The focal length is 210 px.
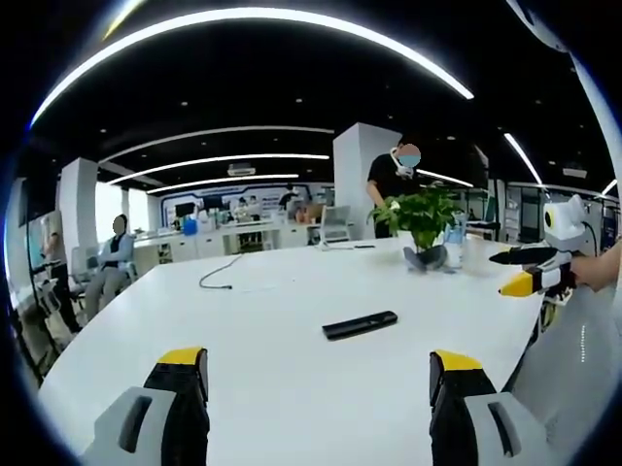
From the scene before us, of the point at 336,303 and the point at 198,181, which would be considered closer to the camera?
the point at 336,303

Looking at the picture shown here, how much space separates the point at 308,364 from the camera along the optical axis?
276 mm

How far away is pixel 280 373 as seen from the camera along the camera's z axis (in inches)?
10.05

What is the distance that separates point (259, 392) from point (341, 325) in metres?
0.192

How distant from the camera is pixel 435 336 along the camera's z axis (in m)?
0.309

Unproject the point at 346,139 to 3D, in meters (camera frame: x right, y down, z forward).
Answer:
(0.430, -1.967, 3.239)

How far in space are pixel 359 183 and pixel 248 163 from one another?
123.28 inches

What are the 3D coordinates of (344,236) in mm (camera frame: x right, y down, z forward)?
(334, -210, 3053)

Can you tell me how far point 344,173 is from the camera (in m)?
3.437

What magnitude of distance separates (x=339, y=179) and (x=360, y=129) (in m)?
1.033

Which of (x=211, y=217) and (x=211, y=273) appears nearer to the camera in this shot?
(x=211, y=273)

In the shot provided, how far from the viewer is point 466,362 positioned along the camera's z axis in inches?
2.80

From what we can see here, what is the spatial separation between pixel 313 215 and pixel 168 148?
339.0 cm

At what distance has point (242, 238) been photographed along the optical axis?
13.370 ft

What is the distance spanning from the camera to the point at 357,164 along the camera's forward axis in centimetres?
306.8

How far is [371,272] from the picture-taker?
69.2 centimetres

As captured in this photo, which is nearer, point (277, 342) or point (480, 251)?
point (277, 342)

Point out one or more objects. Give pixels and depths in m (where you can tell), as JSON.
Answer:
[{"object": "green potted plant", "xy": [424, 220], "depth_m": 0.698}, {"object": "counter", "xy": [292, 388], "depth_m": 0.226}, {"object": "broad white meeting table", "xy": [292, 291], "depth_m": 0.557}, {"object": "thin dark cable", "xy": [228, 286]}, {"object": "remote", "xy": [359, 324], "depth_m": 0.358}]
